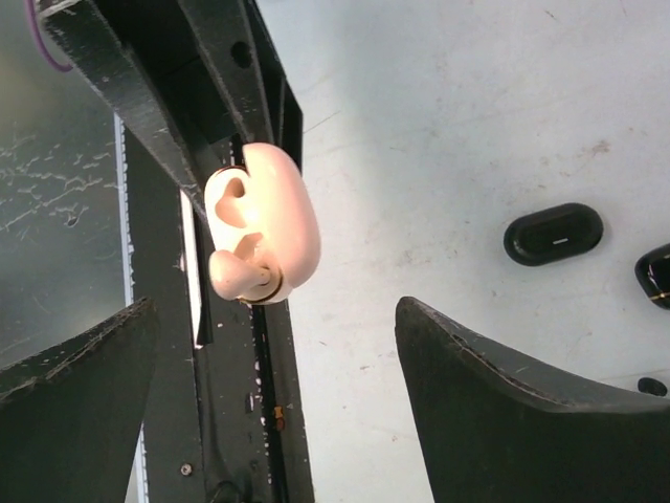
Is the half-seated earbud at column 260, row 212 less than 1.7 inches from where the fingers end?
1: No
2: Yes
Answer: 2
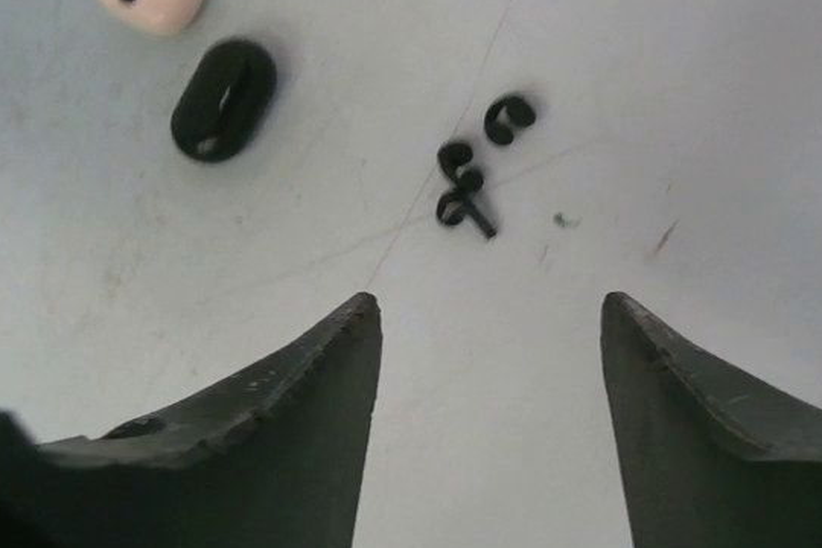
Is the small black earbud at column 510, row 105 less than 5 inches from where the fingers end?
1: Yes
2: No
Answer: 2
